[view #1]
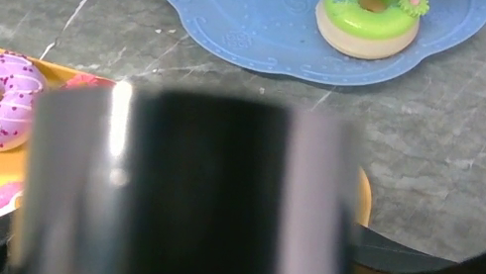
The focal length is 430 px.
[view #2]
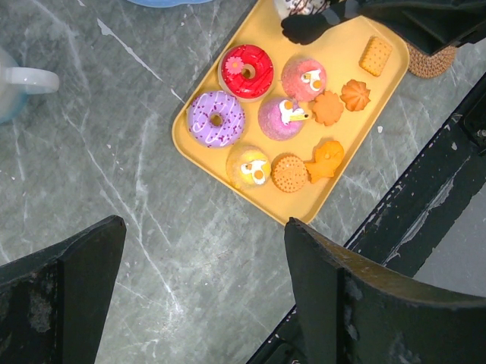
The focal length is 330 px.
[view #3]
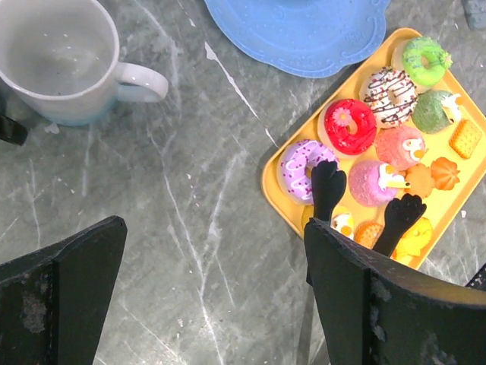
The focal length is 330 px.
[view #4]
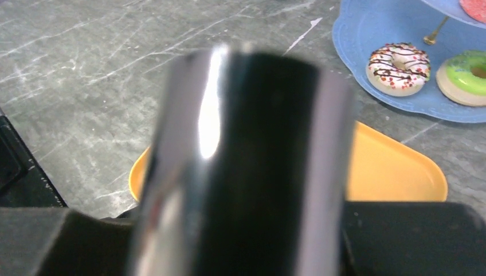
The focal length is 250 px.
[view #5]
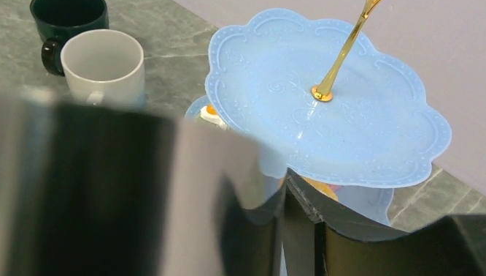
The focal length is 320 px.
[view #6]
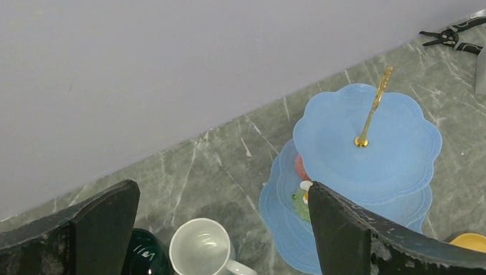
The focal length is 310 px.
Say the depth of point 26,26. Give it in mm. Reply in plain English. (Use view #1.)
I'd say 322 mm.
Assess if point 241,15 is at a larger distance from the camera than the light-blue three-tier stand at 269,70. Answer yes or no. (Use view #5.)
yes
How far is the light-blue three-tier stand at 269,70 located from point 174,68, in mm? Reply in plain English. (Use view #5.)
Approximately 303 mm.
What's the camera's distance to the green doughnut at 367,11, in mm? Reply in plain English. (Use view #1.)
Somewhere near 295 mm.
